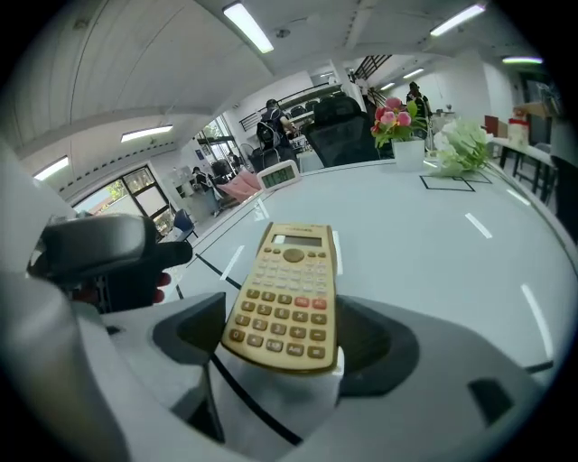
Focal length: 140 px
Depth estimate for the spot at x=172, y=291, please. approximately 216 mm
Looking at this photo, is the spot at x=217, y=245 farther from the camera than the spot at x=286, y=303? yes
Please give distance of the calculator at x=287, y=293 from the spot at x=207, y=154. approximately 5514 mm
